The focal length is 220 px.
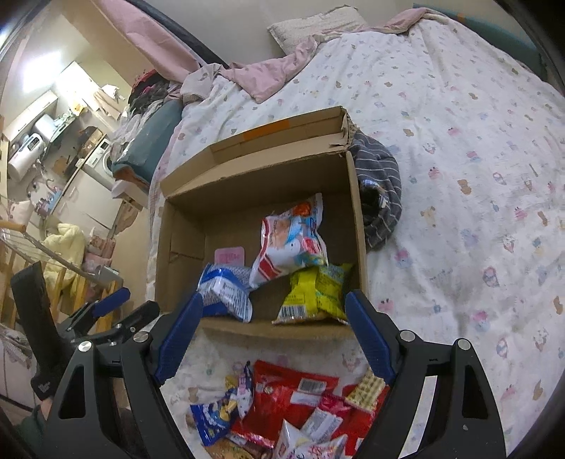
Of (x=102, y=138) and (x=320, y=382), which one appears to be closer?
(x=320, y=382)

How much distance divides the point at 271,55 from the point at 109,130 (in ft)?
7.933

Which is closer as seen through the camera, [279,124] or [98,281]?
[279,124]

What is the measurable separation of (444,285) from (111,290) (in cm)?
170.7

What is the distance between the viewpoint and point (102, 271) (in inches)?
51.21

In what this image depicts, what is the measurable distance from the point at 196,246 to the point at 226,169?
0.147 metres

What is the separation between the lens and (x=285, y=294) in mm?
295

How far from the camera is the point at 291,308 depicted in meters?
0.232

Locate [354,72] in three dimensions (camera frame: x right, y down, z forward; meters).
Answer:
(0.234, -0.474, 0.472)

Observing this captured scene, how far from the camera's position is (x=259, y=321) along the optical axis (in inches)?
10.27

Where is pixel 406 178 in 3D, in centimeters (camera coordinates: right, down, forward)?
(20.6, -8.7, 28.3)

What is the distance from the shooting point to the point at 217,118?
61.2 cm

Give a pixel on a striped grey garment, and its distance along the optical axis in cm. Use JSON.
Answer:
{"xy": [381, 187], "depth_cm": 26.2}

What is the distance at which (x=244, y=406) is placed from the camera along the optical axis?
199mm

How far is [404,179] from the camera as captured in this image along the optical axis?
11.21 inches

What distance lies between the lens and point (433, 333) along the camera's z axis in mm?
181

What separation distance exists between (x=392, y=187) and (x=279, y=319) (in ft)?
0.715

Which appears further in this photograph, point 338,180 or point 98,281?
point 98,281
